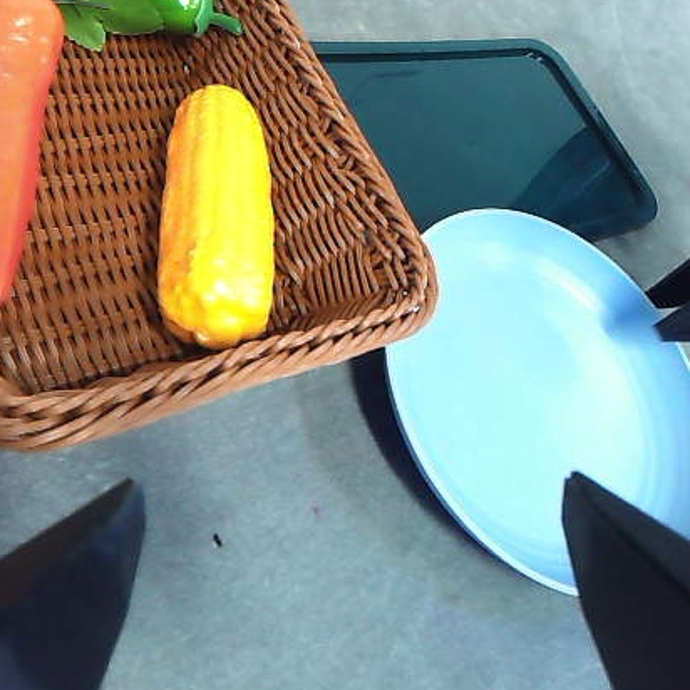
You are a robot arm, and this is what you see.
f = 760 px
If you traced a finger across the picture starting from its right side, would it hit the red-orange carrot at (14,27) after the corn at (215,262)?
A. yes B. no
A
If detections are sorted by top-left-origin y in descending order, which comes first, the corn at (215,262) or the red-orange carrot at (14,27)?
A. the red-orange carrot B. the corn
B
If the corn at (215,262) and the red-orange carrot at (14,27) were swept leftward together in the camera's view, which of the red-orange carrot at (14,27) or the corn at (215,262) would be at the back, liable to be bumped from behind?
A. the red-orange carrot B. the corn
B
